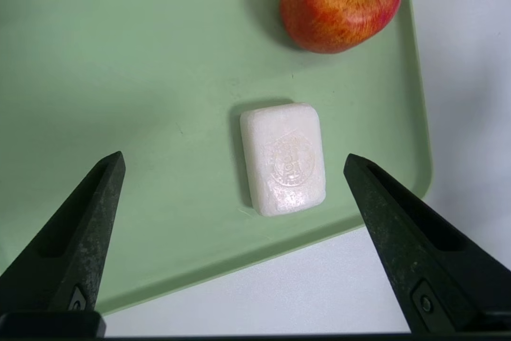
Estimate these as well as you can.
[request] Let's figure out how wide the pale soap bar at x=279, y=128 is. Answer in inches.
[reply] 2.5 in
